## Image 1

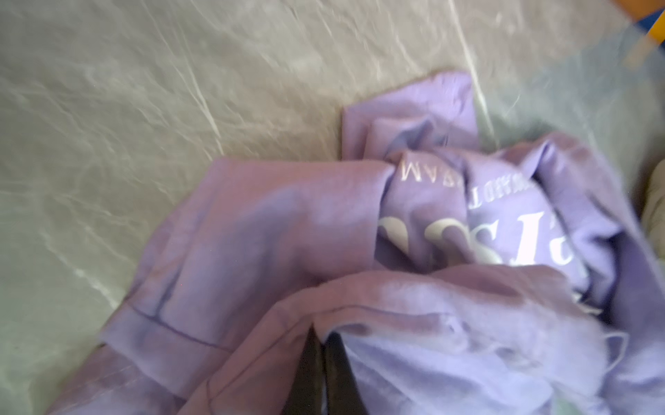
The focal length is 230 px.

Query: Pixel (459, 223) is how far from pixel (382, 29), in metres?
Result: 0.137
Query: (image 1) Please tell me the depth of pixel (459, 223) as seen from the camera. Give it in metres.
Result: 0.111
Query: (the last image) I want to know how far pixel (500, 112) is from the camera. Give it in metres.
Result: 0.193
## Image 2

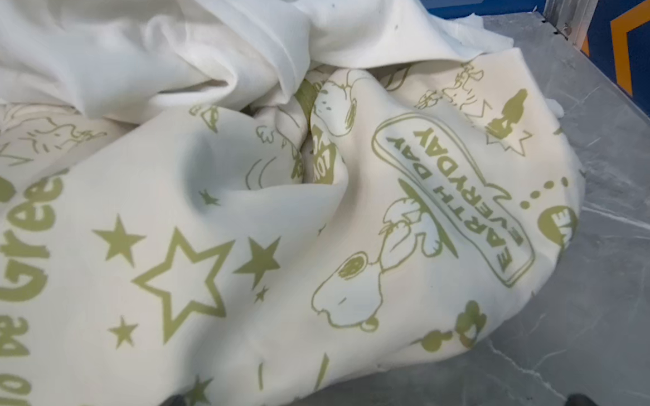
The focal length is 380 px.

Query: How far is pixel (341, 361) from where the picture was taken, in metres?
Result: 0.107
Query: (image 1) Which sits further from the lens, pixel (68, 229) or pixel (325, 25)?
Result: pixel (325, 25)
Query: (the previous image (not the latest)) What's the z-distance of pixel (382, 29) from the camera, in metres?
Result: 0.165
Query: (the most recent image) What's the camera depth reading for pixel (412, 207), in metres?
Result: 0.122
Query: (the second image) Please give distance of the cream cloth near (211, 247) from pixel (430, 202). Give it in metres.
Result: 0.070
